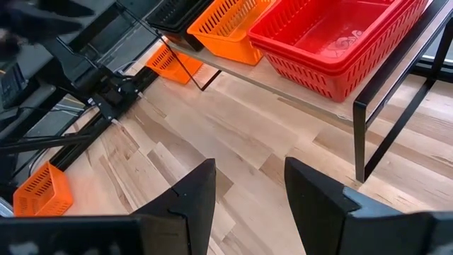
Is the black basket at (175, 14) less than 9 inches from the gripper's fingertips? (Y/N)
N
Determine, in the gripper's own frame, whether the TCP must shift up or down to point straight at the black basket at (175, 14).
up
